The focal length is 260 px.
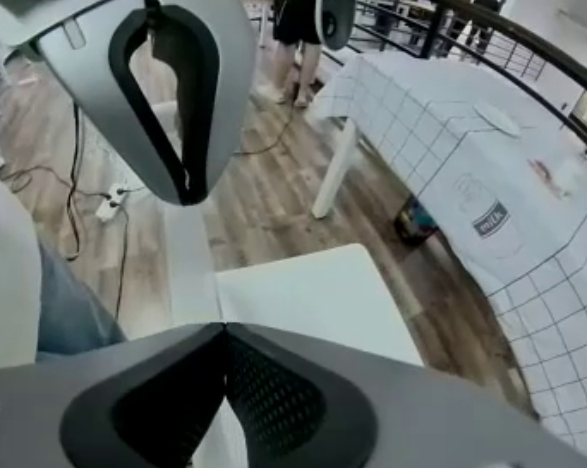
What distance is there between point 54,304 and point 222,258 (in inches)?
29.94

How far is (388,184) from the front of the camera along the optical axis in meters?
1.496

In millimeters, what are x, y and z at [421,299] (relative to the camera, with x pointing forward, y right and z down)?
(1124, 556, 286)

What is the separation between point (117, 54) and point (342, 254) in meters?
0.634

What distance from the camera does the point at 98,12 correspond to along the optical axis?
5.9cm

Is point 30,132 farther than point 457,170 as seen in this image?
Yes

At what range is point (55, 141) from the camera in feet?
3.627

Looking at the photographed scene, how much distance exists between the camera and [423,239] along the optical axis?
4.089 feet

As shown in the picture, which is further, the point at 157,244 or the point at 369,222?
the point at 369,222

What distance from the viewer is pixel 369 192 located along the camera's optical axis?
141.0 cm

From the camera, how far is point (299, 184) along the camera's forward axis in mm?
1336

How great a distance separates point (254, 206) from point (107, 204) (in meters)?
0.699

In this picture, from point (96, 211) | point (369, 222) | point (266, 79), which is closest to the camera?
point (96, 211)

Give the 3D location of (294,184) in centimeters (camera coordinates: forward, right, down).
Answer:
(132.9, 0.9, -25.4)

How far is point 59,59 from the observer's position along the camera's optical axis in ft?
0.192

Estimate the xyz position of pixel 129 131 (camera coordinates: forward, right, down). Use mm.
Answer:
(86, -66, -41)

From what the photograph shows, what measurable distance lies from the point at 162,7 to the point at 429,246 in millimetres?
1444

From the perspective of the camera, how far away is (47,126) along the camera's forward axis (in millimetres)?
1161

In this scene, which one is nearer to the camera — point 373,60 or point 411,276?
point 373,60

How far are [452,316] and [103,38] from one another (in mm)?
1378

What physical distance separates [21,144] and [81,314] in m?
1.702

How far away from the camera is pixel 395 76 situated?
23.47 inches

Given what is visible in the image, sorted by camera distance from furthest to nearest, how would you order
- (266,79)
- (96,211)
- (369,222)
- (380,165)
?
(266,79), (380,165), (369,222), (96,211)
